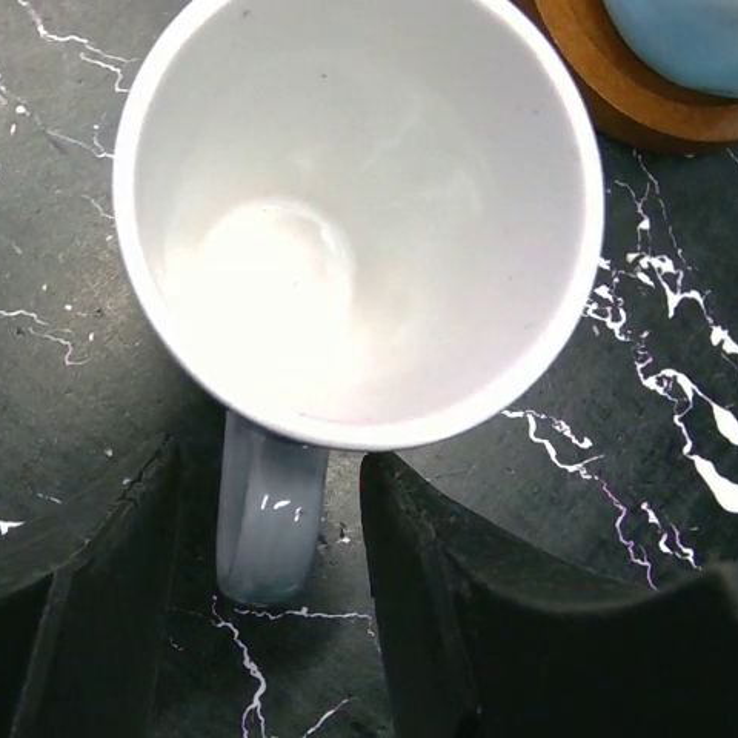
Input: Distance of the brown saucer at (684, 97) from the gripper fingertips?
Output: About 15.2 centimeters from the brown saucer at (684, 97).
